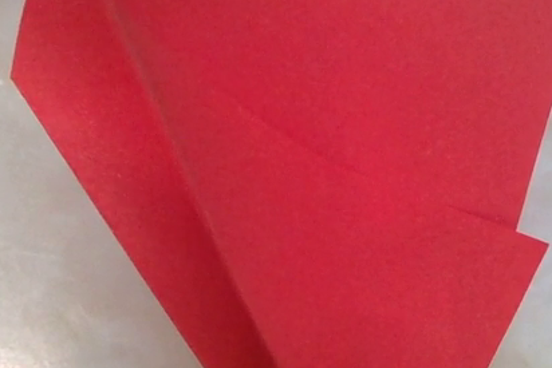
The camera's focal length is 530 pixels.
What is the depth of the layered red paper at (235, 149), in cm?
9.7
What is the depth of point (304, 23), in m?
0.09
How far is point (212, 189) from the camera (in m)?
0.09
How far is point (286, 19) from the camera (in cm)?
9.2
